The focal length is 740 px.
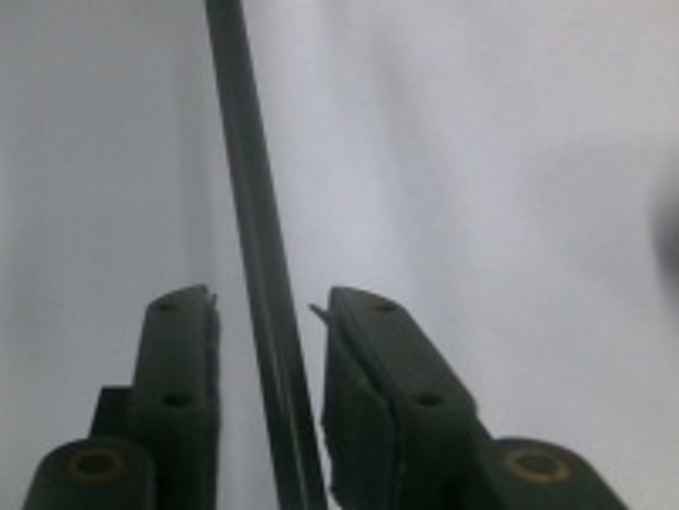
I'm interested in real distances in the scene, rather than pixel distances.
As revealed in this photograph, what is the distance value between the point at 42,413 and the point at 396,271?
0.268 feet

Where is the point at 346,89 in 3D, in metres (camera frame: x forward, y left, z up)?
(0.166, -0.001, 0.036)

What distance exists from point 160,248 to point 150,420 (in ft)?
0.285

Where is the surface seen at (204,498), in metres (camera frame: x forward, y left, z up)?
(0.077, 0.015, -0.026)

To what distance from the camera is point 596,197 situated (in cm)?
16.2

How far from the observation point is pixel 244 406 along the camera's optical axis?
0.151m

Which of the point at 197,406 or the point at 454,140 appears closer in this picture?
the point at 197,406

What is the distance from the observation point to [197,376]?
3.18 inches

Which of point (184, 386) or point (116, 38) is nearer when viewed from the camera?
point (184, 386)

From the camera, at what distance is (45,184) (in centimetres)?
15.9

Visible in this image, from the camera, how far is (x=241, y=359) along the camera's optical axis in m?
0.153

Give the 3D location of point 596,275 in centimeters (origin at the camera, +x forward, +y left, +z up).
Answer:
(15.9, -5.0, -0.4)

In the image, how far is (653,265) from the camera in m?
0.160

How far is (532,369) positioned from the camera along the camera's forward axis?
15.5 cm

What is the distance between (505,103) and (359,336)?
92 mm

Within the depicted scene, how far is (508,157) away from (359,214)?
3.3 centimetres

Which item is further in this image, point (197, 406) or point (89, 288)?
point (89, 288)

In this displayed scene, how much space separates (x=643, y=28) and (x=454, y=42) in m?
0.038

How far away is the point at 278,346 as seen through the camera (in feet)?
0.290

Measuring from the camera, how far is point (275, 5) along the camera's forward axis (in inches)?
6.68

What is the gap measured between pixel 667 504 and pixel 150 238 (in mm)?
115
